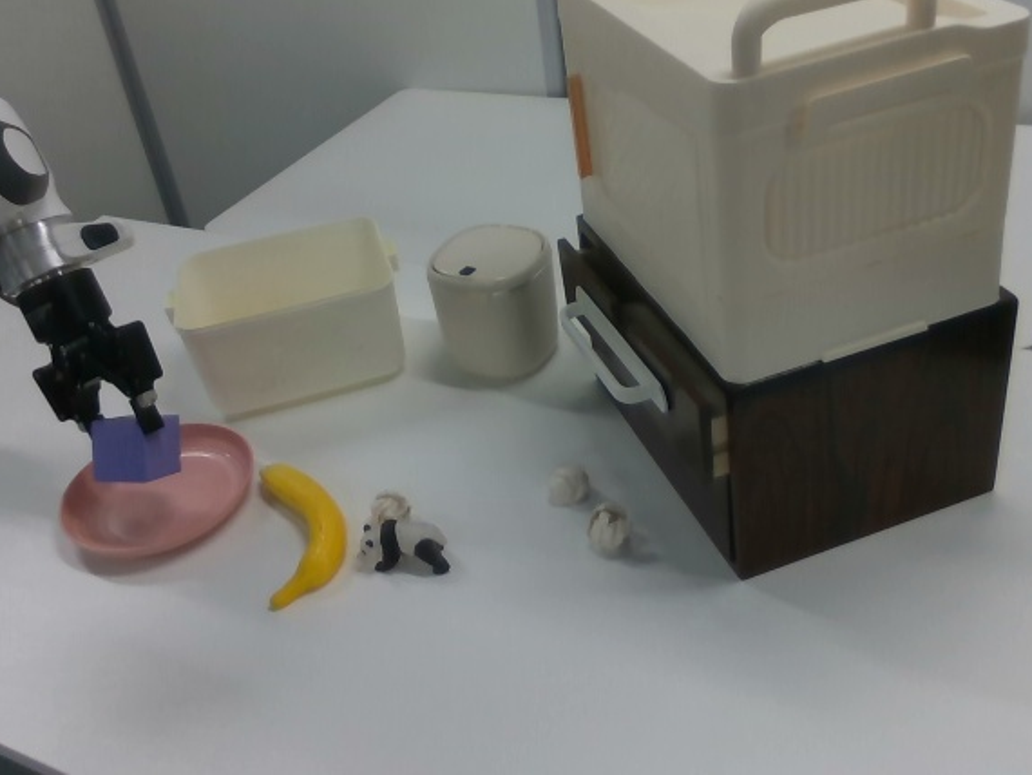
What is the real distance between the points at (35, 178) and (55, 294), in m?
0.115
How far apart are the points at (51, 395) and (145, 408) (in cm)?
11.6
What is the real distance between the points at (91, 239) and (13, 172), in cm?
11.2
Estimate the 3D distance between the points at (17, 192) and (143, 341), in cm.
17.7
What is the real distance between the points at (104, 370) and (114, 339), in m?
0.031
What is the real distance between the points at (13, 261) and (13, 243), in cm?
1.7
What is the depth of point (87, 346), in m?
1.061
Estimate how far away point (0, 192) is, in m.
0.949
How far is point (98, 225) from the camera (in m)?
1.056
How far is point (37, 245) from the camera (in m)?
1.029
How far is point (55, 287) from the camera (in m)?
1.038
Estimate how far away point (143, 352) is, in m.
1.052
